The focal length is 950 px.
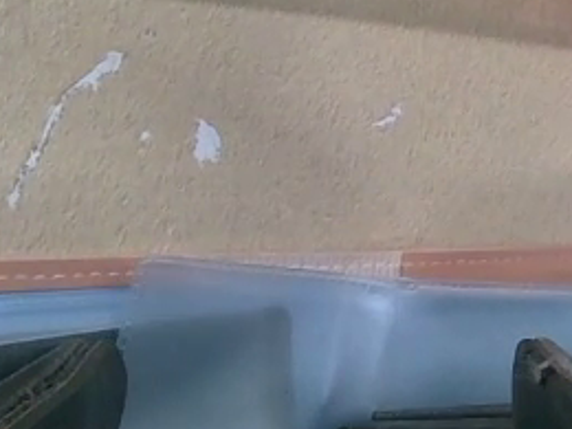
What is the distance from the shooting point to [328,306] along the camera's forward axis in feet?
0.59

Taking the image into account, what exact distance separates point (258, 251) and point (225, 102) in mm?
28

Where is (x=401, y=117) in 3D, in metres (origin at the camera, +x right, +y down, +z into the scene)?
(0.023, -0.019, 0.182)

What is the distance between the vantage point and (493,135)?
0.629 feet

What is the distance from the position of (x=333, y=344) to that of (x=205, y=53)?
0.197 ft

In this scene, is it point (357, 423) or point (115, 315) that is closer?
point (115, 315)

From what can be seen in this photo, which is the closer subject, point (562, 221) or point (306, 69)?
point (306, 69)

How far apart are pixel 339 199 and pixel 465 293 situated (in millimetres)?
35

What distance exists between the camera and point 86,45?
15.6cm

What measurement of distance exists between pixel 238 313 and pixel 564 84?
0.277ft

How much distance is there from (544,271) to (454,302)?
0.082 ft

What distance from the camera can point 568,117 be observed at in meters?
0.20

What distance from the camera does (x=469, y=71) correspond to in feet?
0.61

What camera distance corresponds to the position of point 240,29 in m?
0.17

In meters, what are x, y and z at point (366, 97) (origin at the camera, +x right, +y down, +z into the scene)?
(0.015, -0.022, 0.178)

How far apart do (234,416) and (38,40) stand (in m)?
0.07

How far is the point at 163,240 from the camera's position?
0.548 feet

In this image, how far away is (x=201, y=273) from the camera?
17.0 centimetres

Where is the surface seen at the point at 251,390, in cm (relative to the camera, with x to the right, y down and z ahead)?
(-0.6, 3.3, 17.7)

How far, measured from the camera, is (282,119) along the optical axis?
0.17 m
